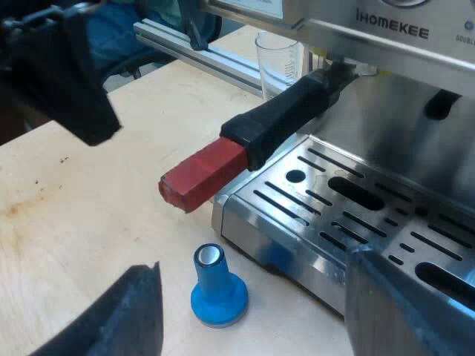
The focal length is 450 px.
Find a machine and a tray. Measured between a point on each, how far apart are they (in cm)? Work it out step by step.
Machine: pixel (394, 33), depth ~ 21.9 cm
Tray: pixel (356, 200), depth ~ 40.6 cm
Offset across the image ~ 9.1 cm
Depth offset = 40.6 - 21.9 = 18.7 cm
Total distance = sqrt(offset across the image**2 + depth offset**2) = sqrt(9.1**2 + 18.7**2) = 20.8 cm
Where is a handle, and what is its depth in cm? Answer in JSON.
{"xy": [285, 116], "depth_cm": 30.1}
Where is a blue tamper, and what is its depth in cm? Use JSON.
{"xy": [217, 289], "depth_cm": 36.5}
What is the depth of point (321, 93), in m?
0.319
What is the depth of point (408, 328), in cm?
8.2
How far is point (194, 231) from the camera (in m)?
0.465
